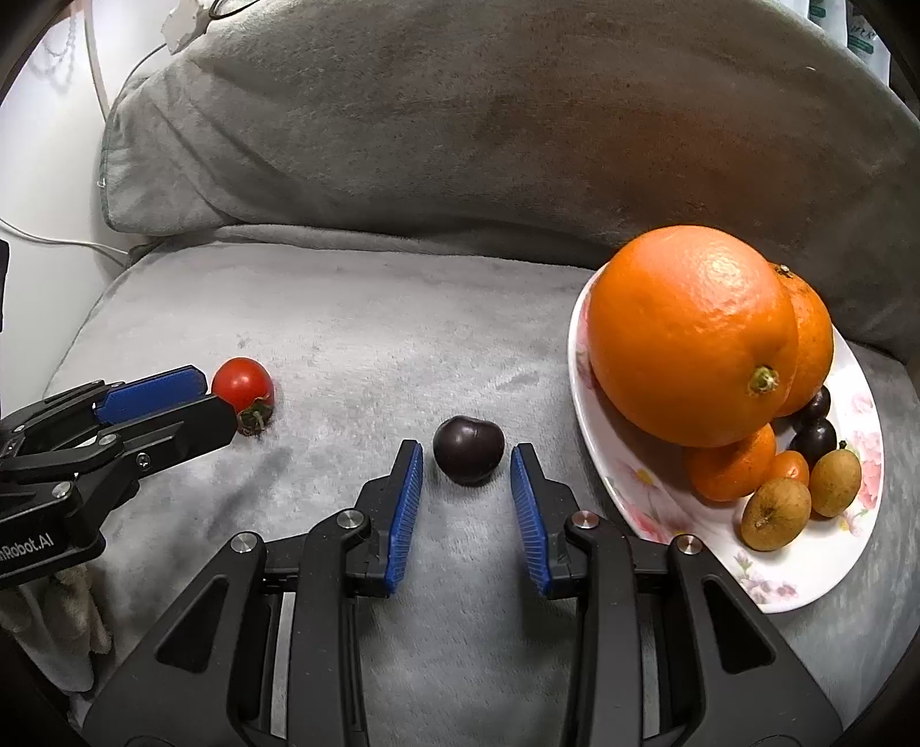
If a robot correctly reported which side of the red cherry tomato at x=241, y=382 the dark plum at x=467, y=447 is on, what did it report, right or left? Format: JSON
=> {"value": "right"}
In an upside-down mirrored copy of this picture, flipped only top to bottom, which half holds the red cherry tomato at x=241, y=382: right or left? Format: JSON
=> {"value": "left"}
